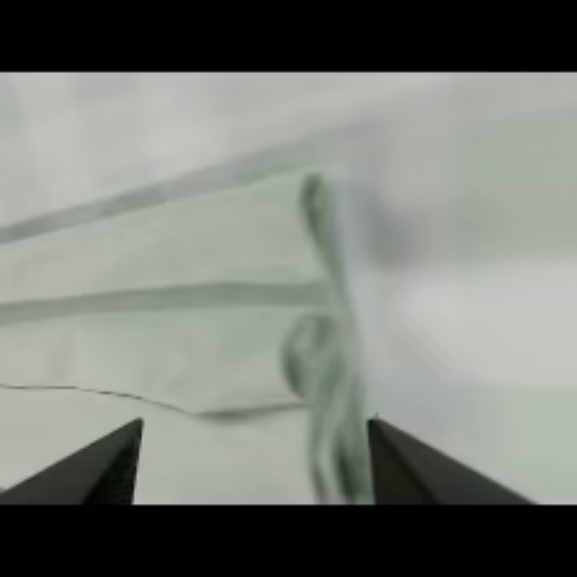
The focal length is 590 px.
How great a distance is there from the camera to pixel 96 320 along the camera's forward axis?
31.6cm

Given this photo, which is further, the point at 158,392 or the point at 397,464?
the point at 158,392

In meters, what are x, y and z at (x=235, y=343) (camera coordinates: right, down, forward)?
(-0.006, 0.010, 0.256)

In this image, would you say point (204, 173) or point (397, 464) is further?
point (204, 173)

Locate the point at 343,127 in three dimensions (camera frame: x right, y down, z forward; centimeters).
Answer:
(3.0, -6.2, 19.1)

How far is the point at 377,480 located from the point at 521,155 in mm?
105

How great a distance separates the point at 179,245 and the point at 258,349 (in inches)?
2.21

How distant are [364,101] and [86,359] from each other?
218mm

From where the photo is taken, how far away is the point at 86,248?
0.963 ft

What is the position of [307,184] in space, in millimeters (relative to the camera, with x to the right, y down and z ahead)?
(20, -48, 206)

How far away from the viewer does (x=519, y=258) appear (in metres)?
0.175

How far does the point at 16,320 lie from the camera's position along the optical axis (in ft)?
1.176

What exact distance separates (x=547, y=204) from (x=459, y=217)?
0.024 metres

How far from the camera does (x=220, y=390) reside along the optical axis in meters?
0.273

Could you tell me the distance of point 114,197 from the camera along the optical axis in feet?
0.879

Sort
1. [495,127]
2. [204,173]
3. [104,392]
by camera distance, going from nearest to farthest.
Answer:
[495,127], [204,173], [104,392]

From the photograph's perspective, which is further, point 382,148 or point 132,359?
point 132,359

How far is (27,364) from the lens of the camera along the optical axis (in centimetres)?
37.2

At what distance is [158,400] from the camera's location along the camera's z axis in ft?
1.003

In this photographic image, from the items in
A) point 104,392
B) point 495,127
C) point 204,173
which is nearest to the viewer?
point 495,127

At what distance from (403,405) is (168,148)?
13.6cm

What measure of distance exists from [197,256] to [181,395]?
0.254 feet

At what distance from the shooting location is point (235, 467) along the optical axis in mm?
290
